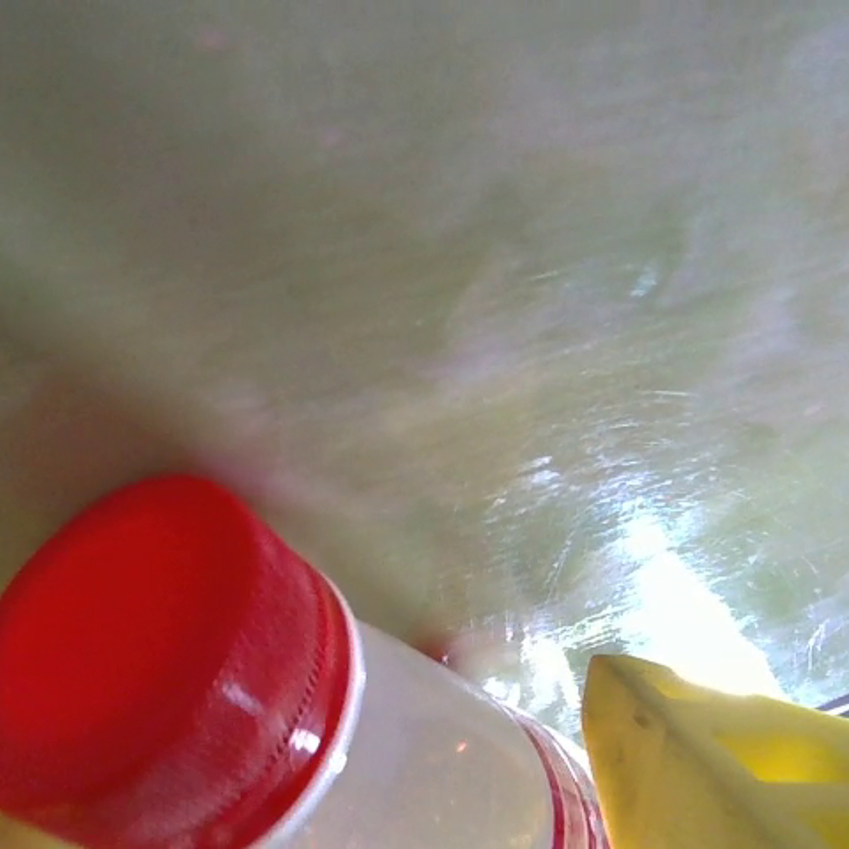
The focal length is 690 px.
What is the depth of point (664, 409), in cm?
8.2
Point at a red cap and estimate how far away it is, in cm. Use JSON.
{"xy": [154, 685], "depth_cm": 5.0}
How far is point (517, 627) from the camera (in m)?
0.111
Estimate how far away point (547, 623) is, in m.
0.114
